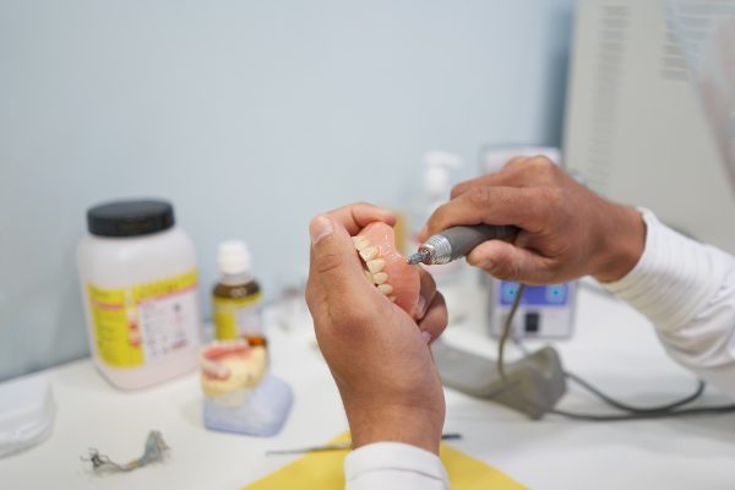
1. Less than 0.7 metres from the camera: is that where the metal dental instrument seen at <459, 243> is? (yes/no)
Yes
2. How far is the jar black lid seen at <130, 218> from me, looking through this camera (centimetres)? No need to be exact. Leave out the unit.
70
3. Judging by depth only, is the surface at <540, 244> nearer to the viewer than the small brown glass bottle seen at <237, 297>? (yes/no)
Yes
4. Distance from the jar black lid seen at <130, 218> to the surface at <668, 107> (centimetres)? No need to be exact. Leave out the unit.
61
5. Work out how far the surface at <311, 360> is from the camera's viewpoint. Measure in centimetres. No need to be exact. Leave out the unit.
81
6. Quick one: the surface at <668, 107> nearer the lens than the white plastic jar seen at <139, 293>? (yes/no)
No
